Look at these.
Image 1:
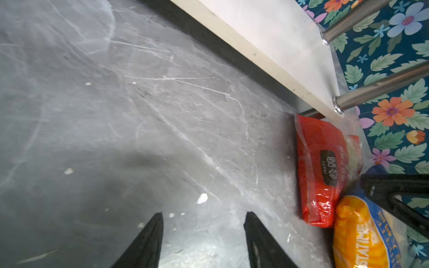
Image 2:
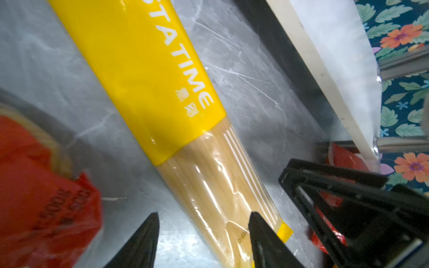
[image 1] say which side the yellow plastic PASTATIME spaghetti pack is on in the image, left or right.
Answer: Right.
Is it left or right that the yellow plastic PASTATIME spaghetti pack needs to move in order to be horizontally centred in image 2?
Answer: Right.
